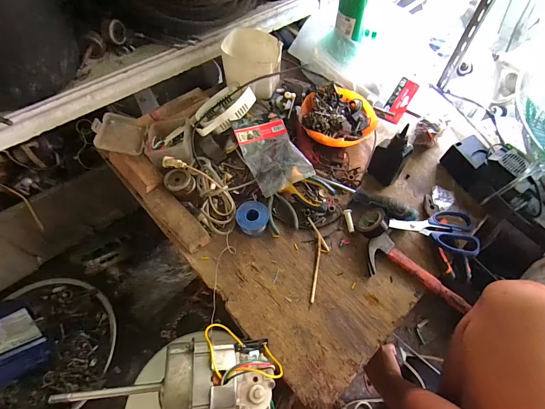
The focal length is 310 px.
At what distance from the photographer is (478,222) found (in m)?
0.540

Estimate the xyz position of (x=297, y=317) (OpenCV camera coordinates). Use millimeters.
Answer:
(39, 172, 465)

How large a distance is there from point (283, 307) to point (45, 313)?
598 millimetres

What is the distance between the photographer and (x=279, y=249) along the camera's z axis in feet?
1.704

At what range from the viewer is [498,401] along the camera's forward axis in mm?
360

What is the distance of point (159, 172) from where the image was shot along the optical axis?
1.793 ft

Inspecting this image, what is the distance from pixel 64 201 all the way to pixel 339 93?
623 mm

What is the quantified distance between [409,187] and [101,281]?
745mm

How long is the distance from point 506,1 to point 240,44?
2.727ft

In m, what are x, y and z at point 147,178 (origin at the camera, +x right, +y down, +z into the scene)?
(-0.209, -0.044, 0.533)

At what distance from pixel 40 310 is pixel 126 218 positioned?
0.272 metres

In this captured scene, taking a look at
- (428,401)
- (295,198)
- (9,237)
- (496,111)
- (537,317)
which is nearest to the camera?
(537,317)

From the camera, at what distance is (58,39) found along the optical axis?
1.694 ft

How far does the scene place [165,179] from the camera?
536 millimetres

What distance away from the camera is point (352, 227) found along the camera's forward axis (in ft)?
1.728

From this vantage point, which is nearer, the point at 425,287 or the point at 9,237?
the point at 425,287

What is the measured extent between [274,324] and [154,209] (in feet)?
0.888

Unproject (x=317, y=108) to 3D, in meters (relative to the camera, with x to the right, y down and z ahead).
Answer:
(0.085, -0.181, 0.572)

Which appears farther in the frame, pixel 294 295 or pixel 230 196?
pixel 230 196

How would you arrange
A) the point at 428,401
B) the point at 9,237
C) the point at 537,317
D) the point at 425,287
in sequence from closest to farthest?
the point at 537,317
the point at 428,401
the point at 425,287
the point at 9,237

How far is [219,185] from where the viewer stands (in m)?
0.531

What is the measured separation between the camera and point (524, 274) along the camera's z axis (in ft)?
2.005

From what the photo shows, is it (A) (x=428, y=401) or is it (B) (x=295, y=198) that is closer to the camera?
(A) (x=428, y=401)
